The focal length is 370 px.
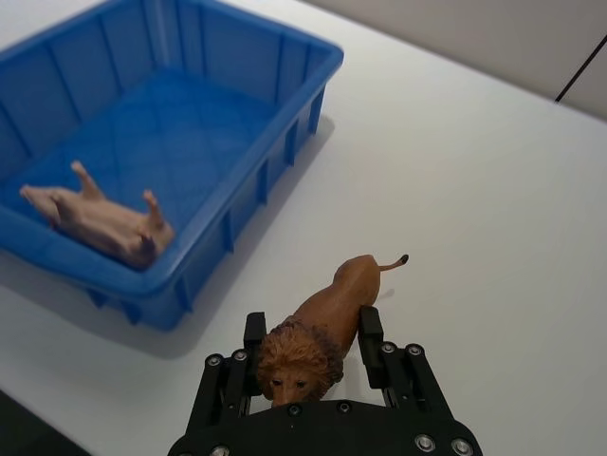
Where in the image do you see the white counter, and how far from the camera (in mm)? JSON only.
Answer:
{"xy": [474, 190], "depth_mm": 314}

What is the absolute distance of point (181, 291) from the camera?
0.192 m

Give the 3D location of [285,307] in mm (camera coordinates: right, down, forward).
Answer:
(-10, 48, 229)

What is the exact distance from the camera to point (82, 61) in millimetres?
266

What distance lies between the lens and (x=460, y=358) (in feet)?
0.733

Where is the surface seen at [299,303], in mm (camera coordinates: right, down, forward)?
(-2, 46, 231)

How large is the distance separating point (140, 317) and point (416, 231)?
7.69 inches

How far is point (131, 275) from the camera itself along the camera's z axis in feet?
0.497

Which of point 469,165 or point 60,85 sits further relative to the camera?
point 469,165

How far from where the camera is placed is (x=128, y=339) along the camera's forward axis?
8.05 inches

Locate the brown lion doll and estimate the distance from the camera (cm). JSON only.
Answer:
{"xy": [343, 288], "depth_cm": 17.0}

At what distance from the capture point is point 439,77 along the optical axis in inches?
16.50

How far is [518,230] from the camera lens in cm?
29.3

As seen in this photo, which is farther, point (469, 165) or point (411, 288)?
point (469, 165)

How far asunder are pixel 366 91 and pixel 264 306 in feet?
0.845

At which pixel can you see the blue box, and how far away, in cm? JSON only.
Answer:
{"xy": [322, 59], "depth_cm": 28.8}

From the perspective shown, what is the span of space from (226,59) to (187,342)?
240mm

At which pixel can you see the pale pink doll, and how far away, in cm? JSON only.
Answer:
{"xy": [96, 221], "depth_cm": 20.2}

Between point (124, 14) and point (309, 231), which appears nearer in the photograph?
point (309, 231)

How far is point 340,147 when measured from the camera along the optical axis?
324 mm

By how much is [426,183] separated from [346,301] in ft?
0.595
